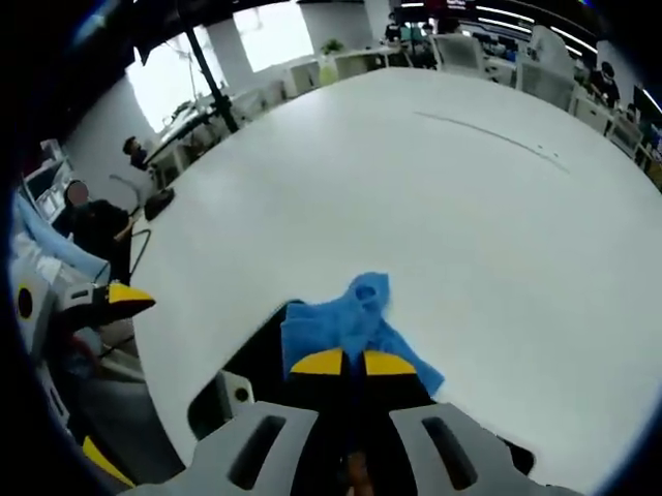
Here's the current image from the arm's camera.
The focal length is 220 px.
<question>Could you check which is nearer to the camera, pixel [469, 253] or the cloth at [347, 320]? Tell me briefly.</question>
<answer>Should be the cloth at [347, 320].</answer>
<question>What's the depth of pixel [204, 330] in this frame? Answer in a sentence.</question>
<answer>That's 6.6 inches.</answer>
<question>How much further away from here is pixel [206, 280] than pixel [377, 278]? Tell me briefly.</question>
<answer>2.6 inches more distance.</answer>
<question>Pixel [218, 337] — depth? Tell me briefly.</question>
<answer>Depth: 6.3 inches.</answer>
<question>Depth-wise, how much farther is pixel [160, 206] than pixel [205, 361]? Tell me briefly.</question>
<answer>About 8.1 inches further away.</answer>
